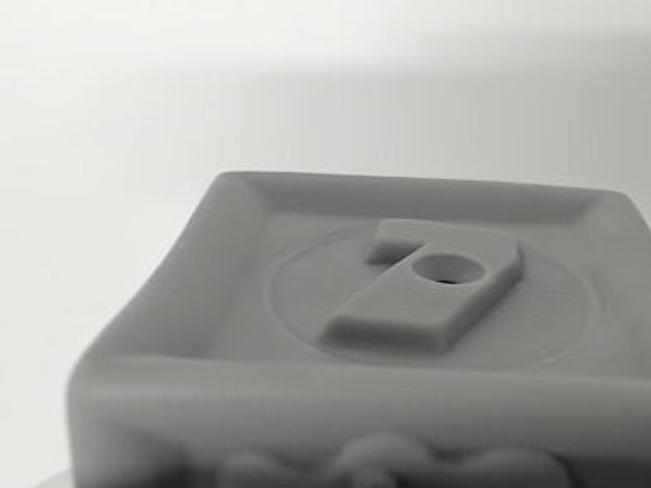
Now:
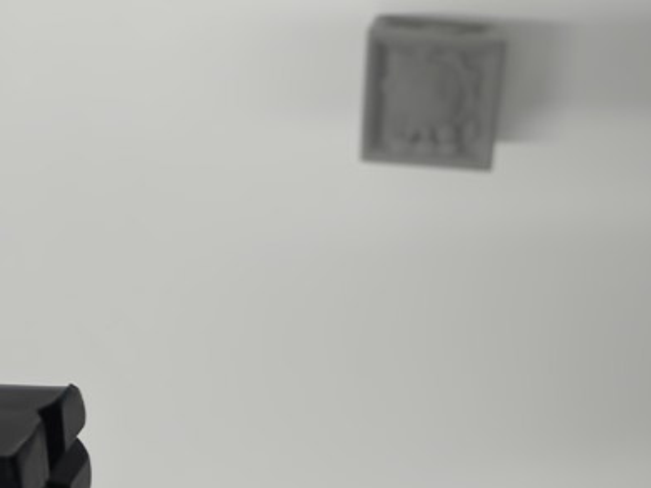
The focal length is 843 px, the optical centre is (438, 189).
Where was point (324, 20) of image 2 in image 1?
[202, 54]
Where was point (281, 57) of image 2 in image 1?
[136, 107]
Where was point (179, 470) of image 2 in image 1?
out of view
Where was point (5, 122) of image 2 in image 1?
out of view
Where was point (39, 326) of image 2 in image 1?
out of view
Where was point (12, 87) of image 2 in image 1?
out of view
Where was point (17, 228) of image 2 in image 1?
out of view
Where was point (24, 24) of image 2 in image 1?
out of view
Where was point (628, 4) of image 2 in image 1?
out of view
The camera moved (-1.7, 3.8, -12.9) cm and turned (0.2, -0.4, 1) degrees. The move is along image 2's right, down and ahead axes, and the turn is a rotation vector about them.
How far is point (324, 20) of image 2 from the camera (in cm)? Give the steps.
Match in image 1: (202, 54)
Lens distortion: small
Without the rotation = (202, 54) rotated by (-0.2, 0.4, -1) degrees = (206, 61)
Shift in x = 206 - 324 = -118 px
Pixels from centre = 206 - 438 = -232 px
Depth = (focal length * move right - pixels from centre * move ahead) / shift = (843 * (-1.7) - (-232) * (-12.9)) / (-118) = (-1433.1 - 2992.8) / (-118) = -4425.9 / (-118) = 37.5 cm
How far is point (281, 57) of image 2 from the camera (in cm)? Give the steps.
Match in image 1: (136, 107)
Lens distortion: small
Without the rotation = (136, 107) rotated by (-0.2, 0.4, -1) degrees = (141, 115)
Shift in x = 141 - 281 = -140 px
Pixels from centre = 141 - 438 = -297 px
Depth = (focal length * move right - pixels from centre * move ahead) / shift = (843 * (-1.7) - (-297) * (-12.9)) / (-140) = (-1433.1 - 3831.3) / (-140) = -5264.4 / (-140) = 37.6 cm
